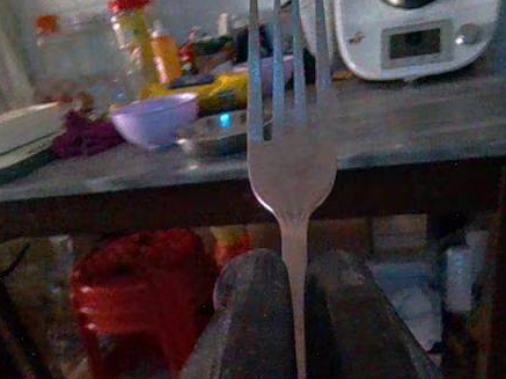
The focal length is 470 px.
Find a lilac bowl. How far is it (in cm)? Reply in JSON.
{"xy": [149, 123], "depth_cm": 69.3}
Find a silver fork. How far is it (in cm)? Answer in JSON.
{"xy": [291, 166], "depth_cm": 11.7}
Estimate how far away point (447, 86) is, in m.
0.769
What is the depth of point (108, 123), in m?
0.818
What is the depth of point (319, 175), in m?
0.116
